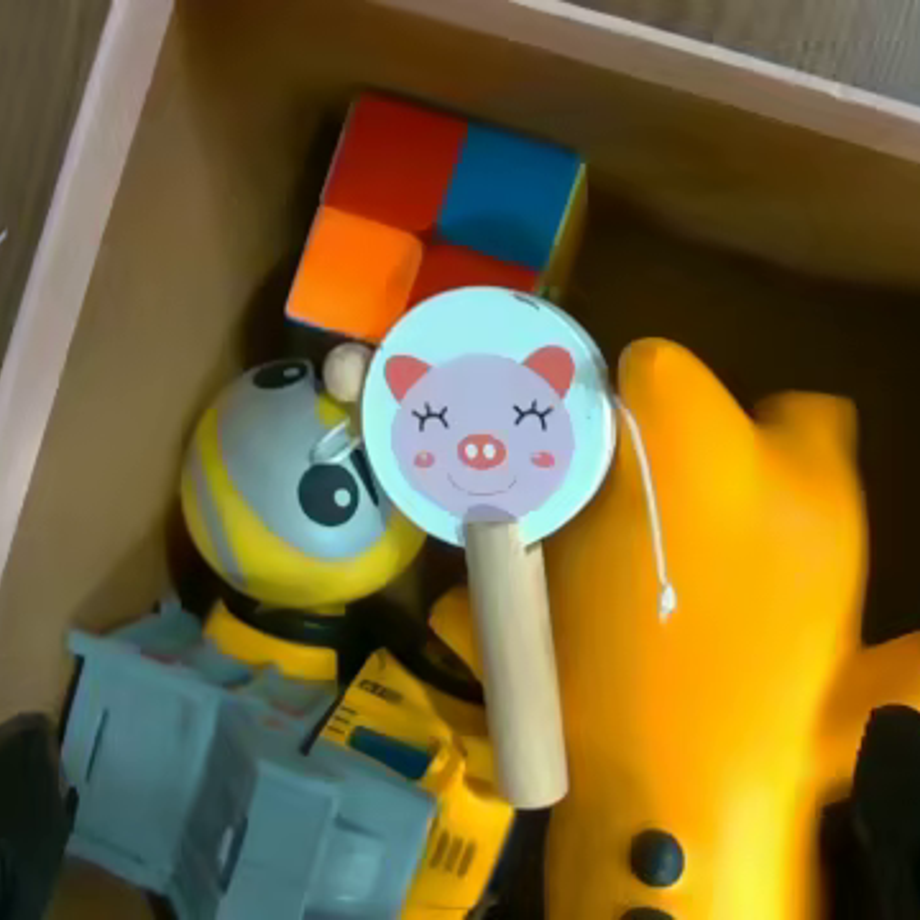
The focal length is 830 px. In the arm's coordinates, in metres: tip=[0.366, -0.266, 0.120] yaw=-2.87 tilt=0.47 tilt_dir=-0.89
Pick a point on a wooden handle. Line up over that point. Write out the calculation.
Wooden handle: pixel (504, 566)
Going straight down, the gripper lands at: (535, 627)
Gap right in the image ≈ -0.006 m
Gap up in the image ≈ 0.012 m
Image right, in the arm's axes = (cos(yaw), sin(yaw)) = (cos(-2.87), sin(-2.87)) = (-0.963, -0.268)
Image up, in the arm's axes = (-sin(yaw), cos(yaw)) = (0.268, -0.963)
Move = gap right × image right + gap up × image up = -0.006 × (-0.963, -0.268) + 0.012 × (0.268, -0.963) = (0.009, -0.010) m
Goal = tip + move = (0.366, -0.266) + (0.009, -0.010) = (0.375, -0.276) m
Length of the move = √(0.009² + (-0.010)²) = 0.013 m
Lined up before moving (within 0.02 m)? 0.013 < 0.02, so yes
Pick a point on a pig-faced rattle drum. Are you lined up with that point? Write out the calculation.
Pig-faced rattle drum: pixel (486, 420)
Going straight down, the gripper lands at: (535, 627)
Gap right in the image ≈ -0.010 m
Gap up in the image ≈ 0.040 m
Image right, in the arm's axes = (cos(yaw), sin(yaw)) = (cos(-2.87), sin(-2.87)) = (-0.963, -0.268)
Image up, in the arm's axes = (-sin(yaw), cos(yaw)) = (0.268, -0.963)
Move = gap right × image right + gap up × image up = -0.010 × (-0.963, -0.268) + 0.040 × (0.268, -0.963) = (0.020, -0.036) m
Goal = tip + move = (0.366, -0.266) + (0.020, -0.036) = (0.386, -0.302) m
Length of the move = √(0.020² + (-0.036)²) = 0.041 m
Lined up (within 0.02 m)? 0.041 ≥ 0.02, so no
